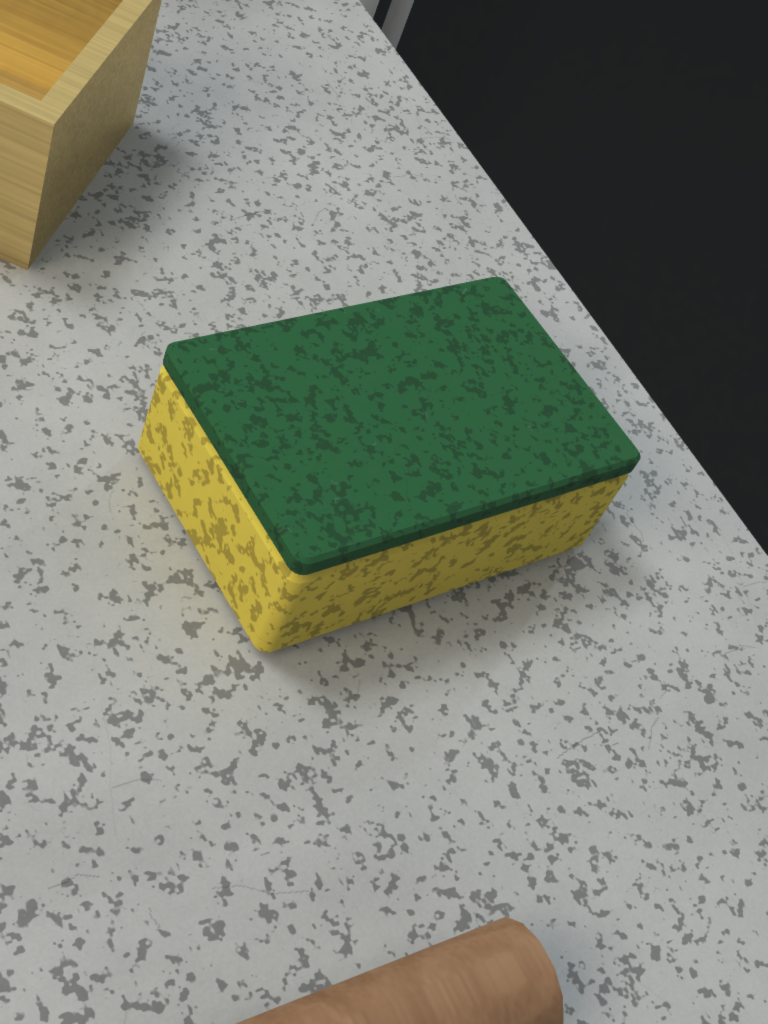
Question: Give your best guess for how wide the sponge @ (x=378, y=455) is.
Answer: 2.8 in

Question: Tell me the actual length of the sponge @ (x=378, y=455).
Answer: 4.1 in

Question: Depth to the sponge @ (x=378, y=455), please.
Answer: 13.2 in

